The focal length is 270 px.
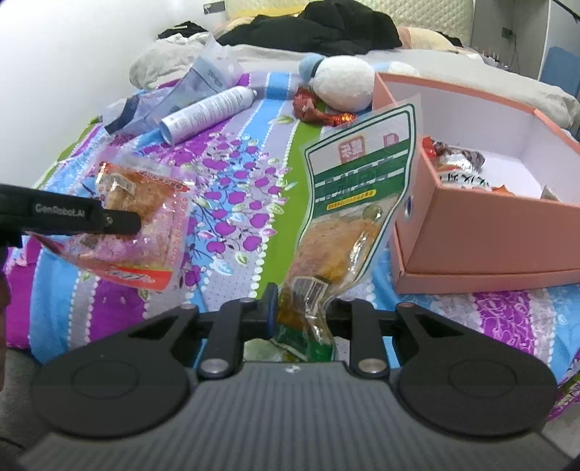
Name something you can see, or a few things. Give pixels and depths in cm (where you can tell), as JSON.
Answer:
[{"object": "pink cardboard box", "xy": [482, 225], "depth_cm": 16.0}, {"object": "green-labelled snack pouch", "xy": [355, 202]}]

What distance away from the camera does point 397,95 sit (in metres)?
0.380

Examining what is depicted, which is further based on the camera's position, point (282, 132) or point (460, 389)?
point (282, 132)

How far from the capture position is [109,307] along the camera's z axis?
0.727 ft

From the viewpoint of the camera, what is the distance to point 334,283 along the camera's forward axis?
0.109 metres

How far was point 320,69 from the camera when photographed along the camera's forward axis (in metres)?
0.488

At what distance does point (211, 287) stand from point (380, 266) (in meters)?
0.159

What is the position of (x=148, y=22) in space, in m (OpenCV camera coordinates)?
(-1.003, -1.384, 1.243)

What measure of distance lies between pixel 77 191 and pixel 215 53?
0.383 metres

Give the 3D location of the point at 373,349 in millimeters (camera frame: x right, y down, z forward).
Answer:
(21, 33, 64)

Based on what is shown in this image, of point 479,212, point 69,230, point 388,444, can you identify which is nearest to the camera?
point 388,444

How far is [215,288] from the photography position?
0.766 ft

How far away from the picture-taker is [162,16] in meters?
1.360

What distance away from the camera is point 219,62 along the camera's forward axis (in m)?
0.485

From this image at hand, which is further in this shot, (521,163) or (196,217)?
(521,163)

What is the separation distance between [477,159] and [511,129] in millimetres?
155

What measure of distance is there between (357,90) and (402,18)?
1607 millimetres

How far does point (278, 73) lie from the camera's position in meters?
0.577
